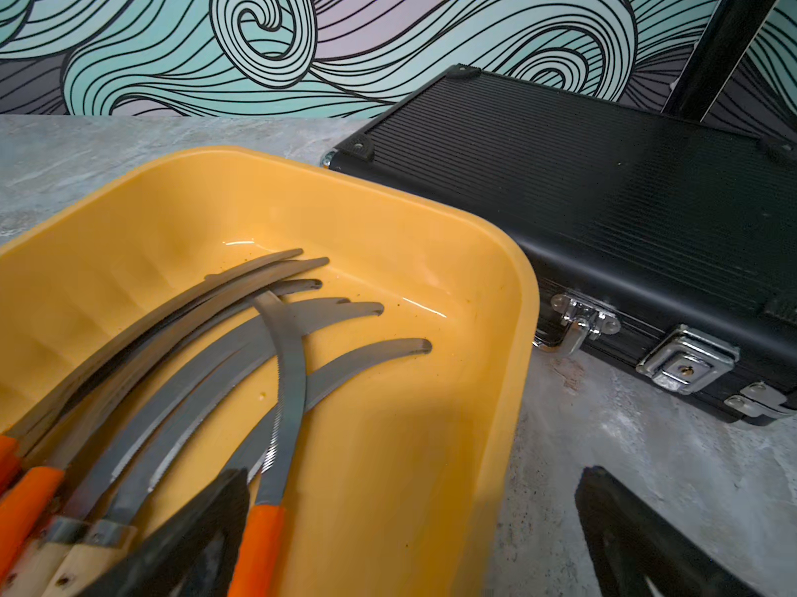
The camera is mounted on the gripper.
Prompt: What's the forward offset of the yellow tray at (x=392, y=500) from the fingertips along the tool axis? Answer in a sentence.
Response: Only counting the approach direction, the yellow tray at (x=392, y=500) is forward of the fingertip plane by 3.9 centimetres.

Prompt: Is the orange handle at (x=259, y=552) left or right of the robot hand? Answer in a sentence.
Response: Relative to the end effector, the orange handle at (x=259, y=552) falls on the left.

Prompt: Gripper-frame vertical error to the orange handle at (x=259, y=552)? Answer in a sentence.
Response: For the arm to point straight at the orange handle at (x=259, y=552), its up/down shift in the gripper's frame is 6.6 centimetres down.

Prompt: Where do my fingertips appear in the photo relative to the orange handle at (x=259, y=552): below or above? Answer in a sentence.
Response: The fingertips appear above the orange handle at (x=259, y=552) in the photo.

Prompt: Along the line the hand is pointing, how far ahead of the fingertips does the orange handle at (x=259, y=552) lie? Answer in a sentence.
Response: The axial distance from the jaws to the orange handle at (x=259, y=552) is 1.8 centimetres.

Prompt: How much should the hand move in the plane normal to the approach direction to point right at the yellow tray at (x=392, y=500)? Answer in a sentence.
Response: To line the gripper up with the yellow tray at (x=392, y=500) in its own frame, it should move 0.7 centimetres left and 6.5 centimetres down.

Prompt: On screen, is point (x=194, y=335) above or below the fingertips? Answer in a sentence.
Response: In the image, point (x=194, y=335) is above the fingertips.

